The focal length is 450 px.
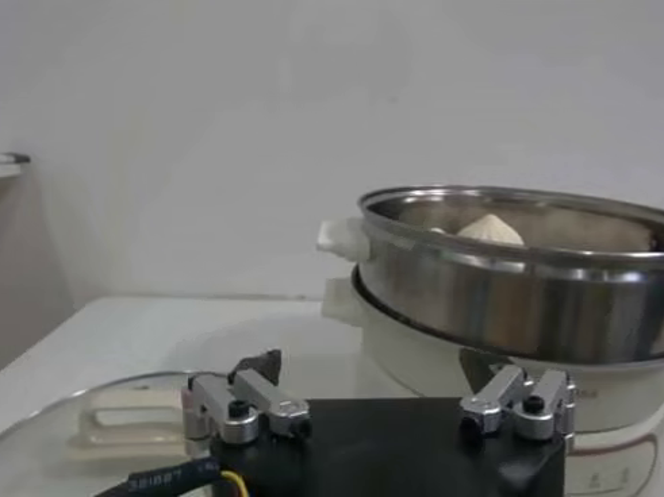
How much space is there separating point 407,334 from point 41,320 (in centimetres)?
70.8

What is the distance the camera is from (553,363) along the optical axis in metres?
0.270

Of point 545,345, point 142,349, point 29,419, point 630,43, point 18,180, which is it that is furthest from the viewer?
point 18,180

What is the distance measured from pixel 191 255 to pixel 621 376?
0.620 metres

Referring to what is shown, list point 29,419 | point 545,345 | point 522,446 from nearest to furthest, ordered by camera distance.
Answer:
point 522,446
point 545,345
point 29,419

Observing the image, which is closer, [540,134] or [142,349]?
[142,349]

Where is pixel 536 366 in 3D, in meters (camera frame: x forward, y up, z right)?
(0.272, -0.074, 0.128)

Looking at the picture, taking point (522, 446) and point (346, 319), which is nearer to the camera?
point (522, 446)

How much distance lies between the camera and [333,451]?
0.149 meters

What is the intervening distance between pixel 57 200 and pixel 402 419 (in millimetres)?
717

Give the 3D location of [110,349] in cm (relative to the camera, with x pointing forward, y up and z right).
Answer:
(57.2, -12.8, -28.2)

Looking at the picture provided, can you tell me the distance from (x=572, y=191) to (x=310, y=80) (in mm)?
447

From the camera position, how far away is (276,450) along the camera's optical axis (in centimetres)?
14.9

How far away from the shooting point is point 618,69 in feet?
2.105

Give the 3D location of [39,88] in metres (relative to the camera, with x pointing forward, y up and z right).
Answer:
(0.657, 0.232, -0.423)

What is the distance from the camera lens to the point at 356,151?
68.1 centimetres

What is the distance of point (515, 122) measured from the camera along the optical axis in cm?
66.6

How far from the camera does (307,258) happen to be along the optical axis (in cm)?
73.2

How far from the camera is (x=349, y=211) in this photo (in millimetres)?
709

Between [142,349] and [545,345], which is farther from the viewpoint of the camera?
[142,349]

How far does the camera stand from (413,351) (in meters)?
0.326

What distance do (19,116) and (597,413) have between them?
2.633 ft

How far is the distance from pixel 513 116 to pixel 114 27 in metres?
0.591
